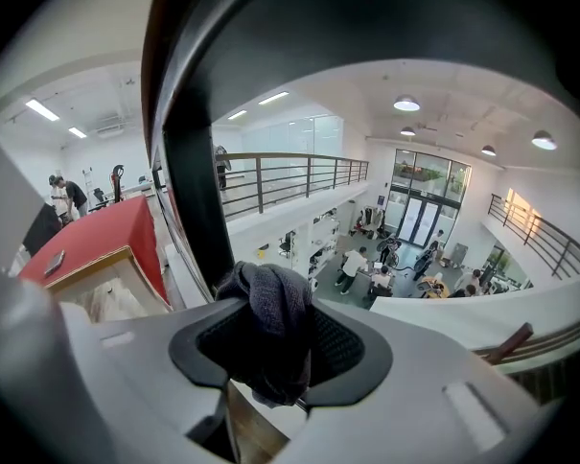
is the spot at x=361, y=165 further away than 40 feet from cam
Answer yes or no.
No.
Where in the image do you see any handrail, and how far from the camera (in feet)?
x=260, y=184, 6.3 feet
